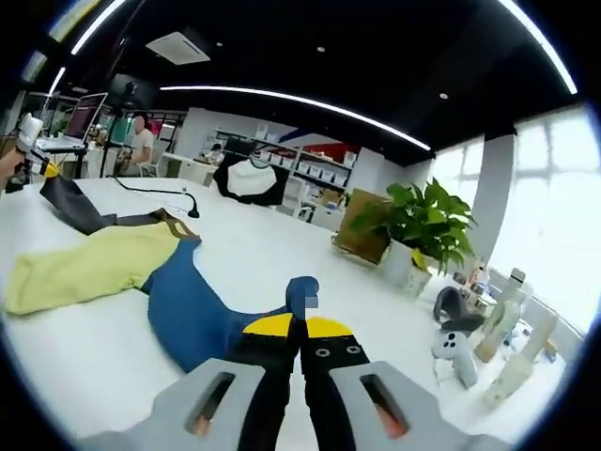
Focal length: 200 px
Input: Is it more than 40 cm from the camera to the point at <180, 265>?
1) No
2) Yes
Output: 1)
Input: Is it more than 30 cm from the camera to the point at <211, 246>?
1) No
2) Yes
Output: 2)
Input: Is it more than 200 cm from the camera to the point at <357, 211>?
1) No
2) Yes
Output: 1)
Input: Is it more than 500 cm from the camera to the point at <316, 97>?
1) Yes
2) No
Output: 2)
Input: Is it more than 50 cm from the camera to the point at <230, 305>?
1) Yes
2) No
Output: 2)
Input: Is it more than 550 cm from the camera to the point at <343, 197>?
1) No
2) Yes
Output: 1)
